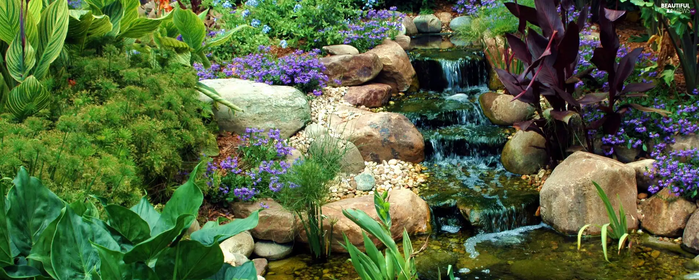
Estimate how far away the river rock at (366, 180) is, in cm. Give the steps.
Edges: (354, 180), (375, 180)
Real span ≈ 21.4 cm
Span in the image = 375 − 354 = 21 px
Focal length ≈ 550 px
Depth = focal length × real span ÷ span in the image = 550 × 21.4 ÷ 21 = 560.5 cm
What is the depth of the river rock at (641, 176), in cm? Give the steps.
Edges: (645, 159), (644, 190)
Real span ≈ 27.9 cm
Span in the image = √((645 − 644)² + (190 − 159)²) = 31 px
Depth = focal length × real span ÷ span in the image = 550 × 27.9 ÷ 31 = 495.0 cm
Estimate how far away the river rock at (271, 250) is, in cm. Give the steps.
Edges: (253, 248), (291, 252)
Real span ≈ 31.6 cm
Span in the image = √((291 − 253)² + (252 − 248)²) = 38 px
Depth = focal length × real span ÷ span in the image = 550 × 31.6 ÷ 38 = 457.4 cm
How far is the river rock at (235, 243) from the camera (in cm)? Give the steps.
Edges: (219, 244), (254, 243)
Real span ≈ 27.9 cm
Span in the image = √((254 − 219)² + (244 − 243)²) = 35 px
Depth = focal length × real span ÷ span in the image = 550 × 27.9 ÷ 35 = 438.4 cm
